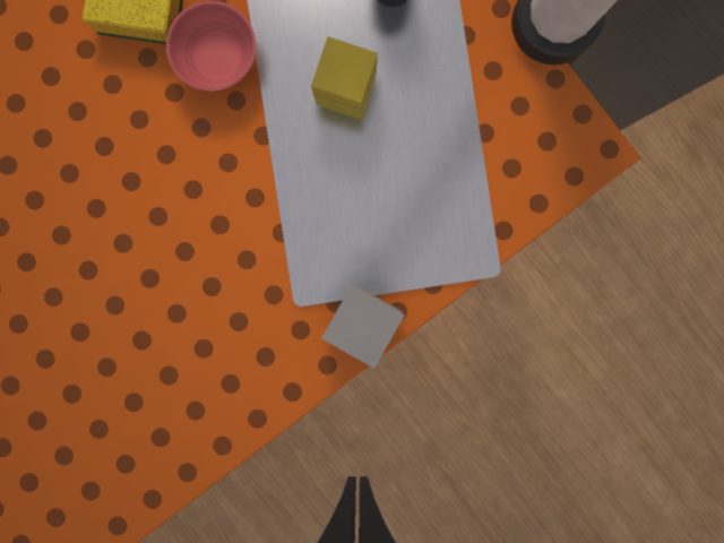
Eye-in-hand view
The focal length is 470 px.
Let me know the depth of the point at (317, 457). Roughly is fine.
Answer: 1.24 m.
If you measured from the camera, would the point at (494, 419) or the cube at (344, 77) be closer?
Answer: The cube at (344, 77).
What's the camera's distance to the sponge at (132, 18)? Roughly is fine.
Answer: 0.47 m.
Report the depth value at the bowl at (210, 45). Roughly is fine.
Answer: 0.50 m.
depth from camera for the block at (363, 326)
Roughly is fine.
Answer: 0.44 m.
